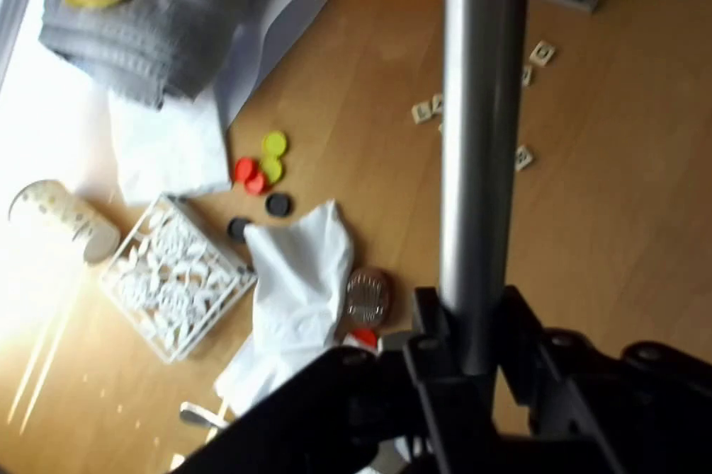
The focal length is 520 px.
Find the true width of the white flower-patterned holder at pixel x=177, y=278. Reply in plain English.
Around 157 mm, I'd say.
